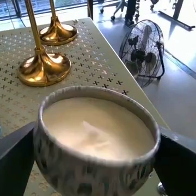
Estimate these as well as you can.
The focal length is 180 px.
Q1. depth of the white candle jar at [96, 138]
Use cm.
A1. Approx. 8.9 cm

Q2. How much further from the lens than pixel [22, 53] is pixel [191, 27]? Use cm.
A2. Approx. 244.5 cm

Q3. Distance of pixel [86, 145] from camera < 4 cm?
A3. No

Q4. Looking at this photo, what's the depth of pixel [117, 105]? Use cm.
A4. Approx. 10.9 cm

Q5. Give the depth of pixel [127, 28] relative to the camera. Use cm.
A5. Approx. 272.9 cm

Q6. What's the camera depth reading for pixel [105, 177]? Use cm.
A6. Approx. 7.0 cm

Q7. Camera distance of pixel [167, 93]? Use cm.
A7. Approx. 167.3 cm

Q8. Give the 3D distance separating pixel [127, 28] and the white candle jar at [96, 138]. Use cm.
A8. Approx. 288.1 cm

